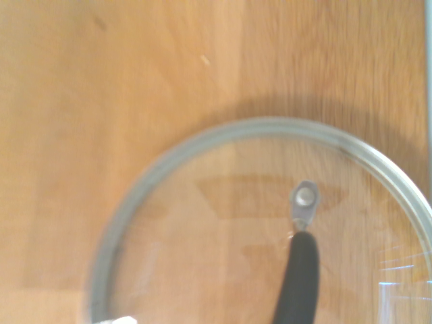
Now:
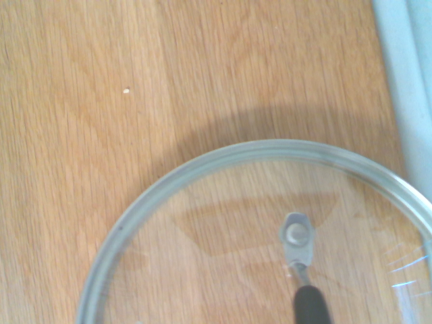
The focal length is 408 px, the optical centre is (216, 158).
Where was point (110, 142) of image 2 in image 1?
[183, 98]
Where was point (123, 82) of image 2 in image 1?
[204, 53]
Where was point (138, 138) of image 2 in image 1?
[206, 100]
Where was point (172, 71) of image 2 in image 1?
[245, 51]
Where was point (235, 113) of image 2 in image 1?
[291, 95]
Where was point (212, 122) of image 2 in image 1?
[270, 98]
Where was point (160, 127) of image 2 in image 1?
[226, 94]
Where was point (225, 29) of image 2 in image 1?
[297, 25]
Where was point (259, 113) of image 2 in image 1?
[311, 99]
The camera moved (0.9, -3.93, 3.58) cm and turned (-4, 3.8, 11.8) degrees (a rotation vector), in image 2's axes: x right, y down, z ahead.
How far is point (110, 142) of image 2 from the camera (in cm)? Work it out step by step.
Match in image 1: (183, 98)
Lens distortion: small
Without the rotation = (183, 98) rotated by (4, -3.8, -11.8) degrees = (140, 79)
Shift in y = 79 − 142 = -63 px
Pixels from centre = 79 − 158 = -79 px
Depth = (focal length × move down − pixels from centre × move ahead) ÷ shift = (408 × (-3.93) − (-79) × 3.58) ÷ (-63) = (-1603.44 − (-282.82)) ÷ (-63) = -1320.62 ÷ (-63) = 21.0 cm
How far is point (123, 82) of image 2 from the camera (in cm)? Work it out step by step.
Match in image 1: (204, 53)
Lens distortion: small
Without the rotation = (204, 53) rotated by (4, -3.8, -11.8) degrees = (152, 29)
Shift in y = 29 − 82 = -53 px
Pixels from centre = 29 − 158 = -129 px
Depth = (focal length × move down − pixels from centre × move ahead) ÷ shift = (408 × (-3.93) − (-129) × 3.58) ÷ (-53) = (-1603.44 − (-461.82)) ÷ (-53) = -1141.62 ÷ (-53) = 21.5 cm
